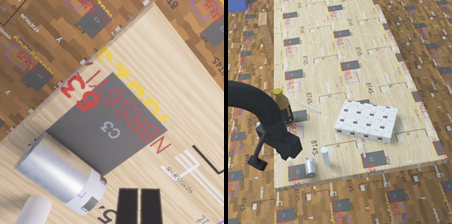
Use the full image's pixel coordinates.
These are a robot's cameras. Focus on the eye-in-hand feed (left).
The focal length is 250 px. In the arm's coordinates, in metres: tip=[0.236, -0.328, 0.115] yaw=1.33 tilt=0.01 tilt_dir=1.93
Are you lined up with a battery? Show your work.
Battery: pixel (62, 174)
Spot straight below the gripper: (139, 120)
Error right in the image ≈ -0.053 m
Error up in the image ≈ -0.027 m
Image right, in the arm's axes = (cos(yaw), sin(yaw)) = (cos(1.33), sin(1.33)) = (0.238, 0.971)
Image up, in the arm's axes = (-sin(yaw), cos(yaw)) = (-0.971, 0.238)
Move = error right × image right + error up × image up = -0.053 × (0.238, 0.971) + (-0.027) × (-0.971, 0.238) = (0.014, -0.058) m
Target = tip + move = (0.236, -0.328) + (0.014, -0.058) = (0.250, -0.386) m
Distance to move = √(0.014² + (-0.058)²) = 0.060 m
Lined up (within 0.02 m)? 0.060 ≥ 0.02, so no
